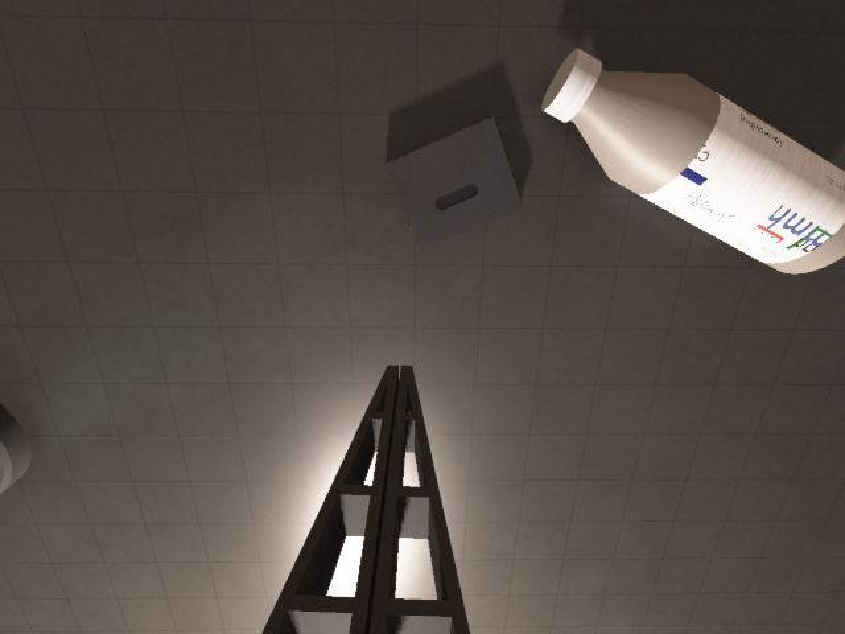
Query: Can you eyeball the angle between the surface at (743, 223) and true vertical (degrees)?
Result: 46
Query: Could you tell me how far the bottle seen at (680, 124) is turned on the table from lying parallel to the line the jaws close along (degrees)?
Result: 25
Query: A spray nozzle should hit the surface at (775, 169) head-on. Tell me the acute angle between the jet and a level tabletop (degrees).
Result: 77
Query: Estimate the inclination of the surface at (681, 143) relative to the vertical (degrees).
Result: 82
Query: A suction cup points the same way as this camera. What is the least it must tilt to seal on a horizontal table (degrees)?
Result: 22
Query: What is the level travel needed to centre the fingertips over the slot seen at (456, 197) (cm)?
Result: 5.3
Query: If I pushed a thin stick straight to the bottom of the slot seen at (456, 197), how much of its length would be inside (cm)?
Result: 0.5
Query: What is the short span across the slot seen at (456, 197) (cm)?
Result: 0.7
